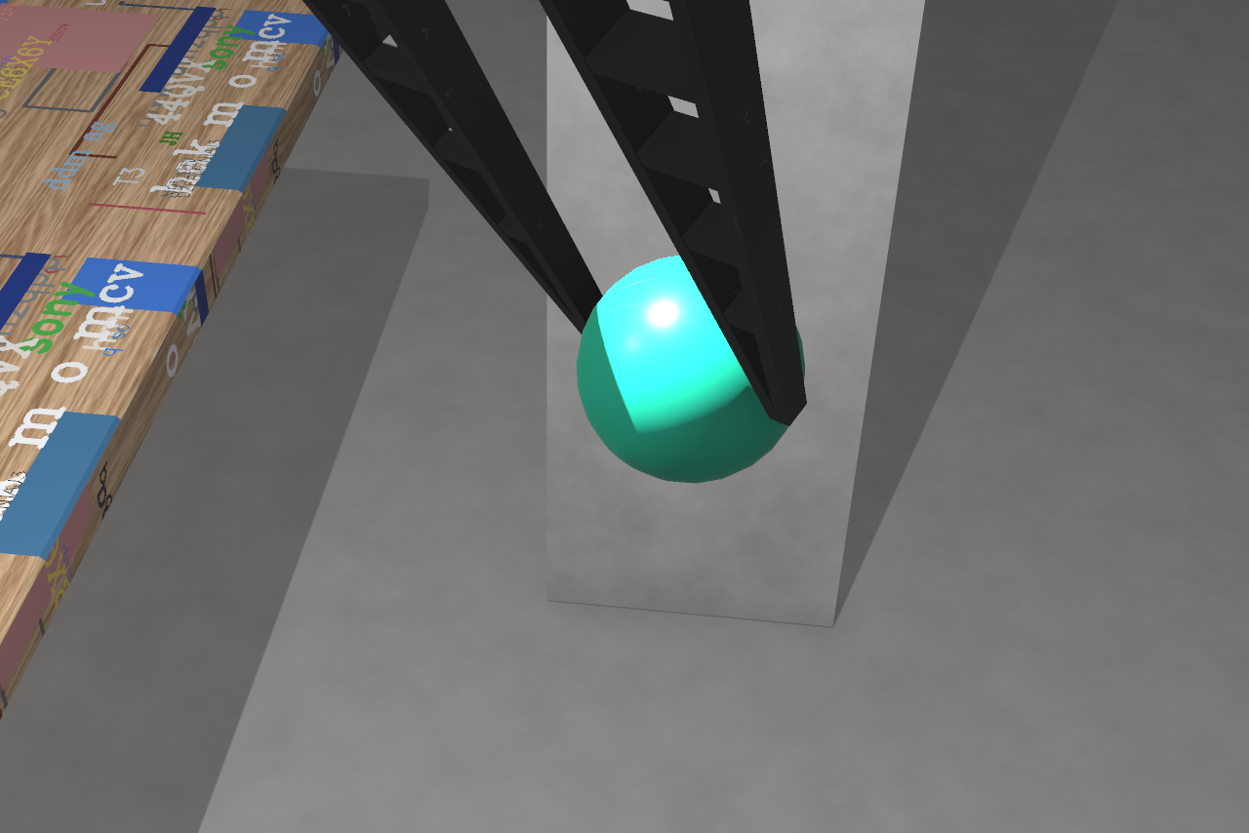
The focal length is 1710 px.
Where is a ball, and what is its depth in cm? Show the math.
Location: (669, 380)
Opposite edges: (606, 294), (722, 478)
Size in pixels = √((722 − 606)² + (478 − 294)²) = 218 px
Real size ≈ 3.7 cm
Depth = focal length × real size / size in pixels = 1710 × 3.7 / 218 = 29.0 cm
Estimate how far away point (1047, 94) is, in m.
2.292
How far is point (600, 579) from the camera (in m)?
1.490
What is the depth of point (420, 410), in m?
1.723
